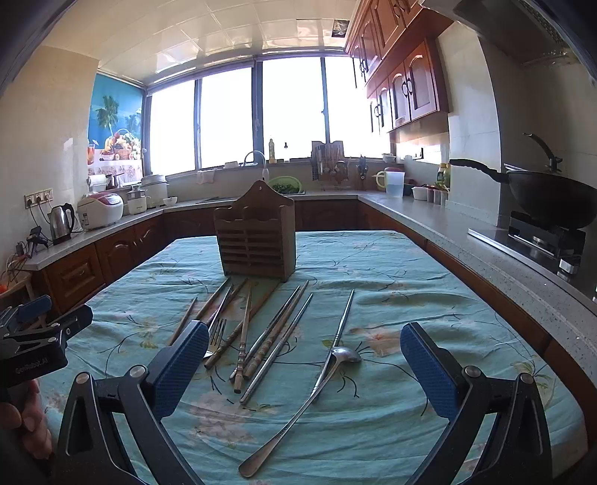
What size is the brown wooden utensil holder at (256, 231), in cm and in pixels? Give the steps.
True size ≈ 18.7 cm
Opposite edges: (254, 183), (255, 275)
Apparent size = √((255 - 254)² + (275 - 183)²) = 92 px
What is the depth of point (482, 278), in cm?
32.7
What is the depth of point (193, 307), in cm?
33.9
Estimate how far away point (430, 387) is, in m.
0.069
